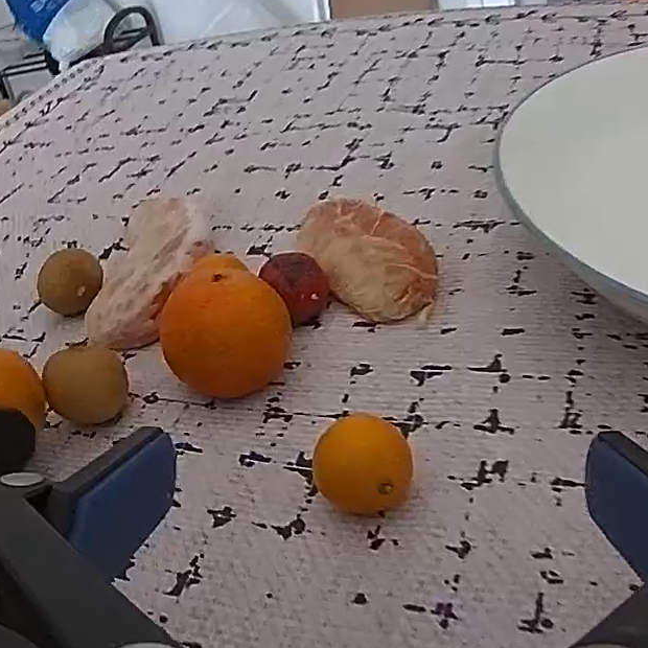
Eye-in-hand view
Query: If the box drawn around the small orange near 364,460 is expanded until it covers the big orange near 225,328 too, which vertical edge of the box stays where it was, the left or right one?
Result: right
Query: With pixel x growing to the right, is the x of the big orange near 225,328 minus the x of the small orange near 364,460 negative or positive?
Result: negative
